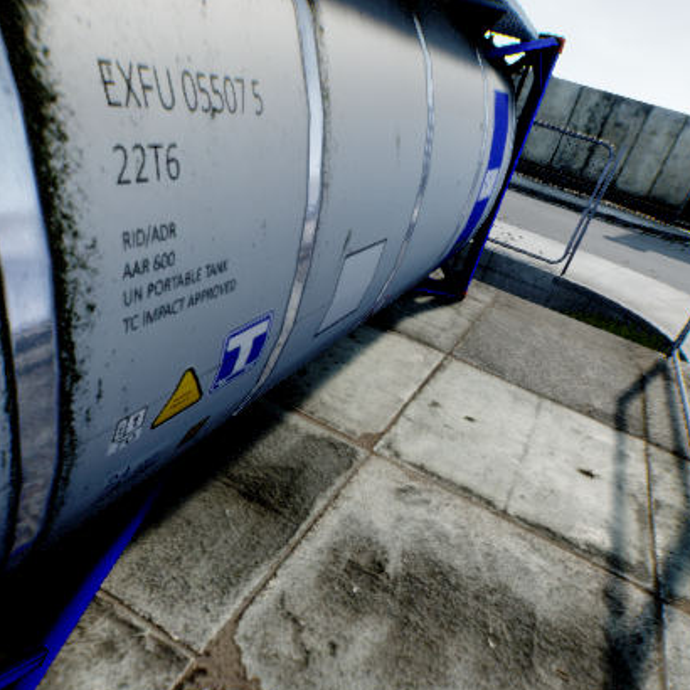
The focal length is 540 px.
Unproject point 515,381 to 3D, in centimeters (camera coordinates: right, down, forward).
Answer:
(176, 39, 552)

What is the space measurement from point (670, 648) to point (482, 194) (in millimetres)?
4189

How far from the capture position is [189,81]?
1.56 m

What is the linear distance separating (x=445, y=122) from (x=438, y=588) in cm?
297

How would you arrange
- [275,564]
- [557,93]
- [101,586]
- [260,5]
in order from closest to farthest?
[260,5] < [101,586] < [275,564] < [557,93]

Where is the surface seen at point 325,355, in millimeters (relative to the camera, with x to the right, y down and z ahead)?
(-178, 118, 4985)

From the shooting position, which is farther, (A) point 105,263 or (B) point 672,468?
(B) point 672,468

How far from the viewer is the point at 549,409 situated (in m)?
5.15

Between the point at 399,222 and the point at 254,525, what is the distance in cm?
204

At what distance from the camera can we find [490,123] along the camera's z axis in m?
5.00

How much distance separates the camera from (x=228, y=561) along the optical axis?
9.03ft

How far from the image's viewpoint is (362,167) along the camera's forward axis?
2688 millimetres

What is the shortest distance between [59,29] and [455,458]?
11.7 feet

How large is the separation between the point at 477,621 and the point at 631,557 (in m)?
1.46

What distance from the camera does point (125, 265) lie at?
1459 mm

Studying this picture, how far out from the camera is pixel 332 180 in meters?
2.43

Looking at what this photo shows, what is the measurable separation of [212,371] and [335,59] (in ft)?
4.52

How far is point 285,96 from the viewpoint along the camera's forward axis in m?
1.99

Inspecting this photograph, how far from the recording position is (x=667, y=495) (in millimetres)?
4338

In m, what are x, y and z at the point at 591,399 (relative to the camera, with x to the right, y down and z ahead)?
(2.57, 0.59, 5.58)

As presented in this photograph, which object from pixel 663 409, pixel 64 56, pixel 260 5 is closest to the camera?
pixel 64 56

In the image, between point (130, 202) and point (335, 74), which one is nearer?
point (130, 202)

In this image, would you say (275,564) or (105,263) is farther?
(275,564)
